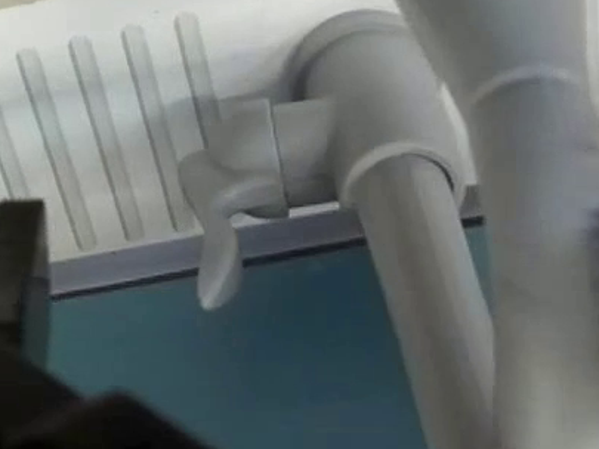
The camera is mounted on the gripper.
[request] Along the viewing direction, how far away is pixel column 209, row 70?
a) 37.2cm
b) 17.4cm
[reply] a) 37.2cm
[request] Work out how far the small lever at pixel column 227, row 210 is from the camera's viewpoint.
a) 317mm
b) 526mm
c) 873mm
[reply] a) 317mm
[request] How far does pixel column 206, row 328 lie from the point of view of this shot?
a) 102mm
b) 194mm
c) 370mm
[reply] c) 370mm
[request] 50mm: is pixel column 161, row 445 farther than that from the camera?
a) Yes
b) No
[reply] a) Yes
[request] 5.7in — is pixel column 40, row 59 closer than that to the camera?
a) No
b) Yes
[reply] a) No
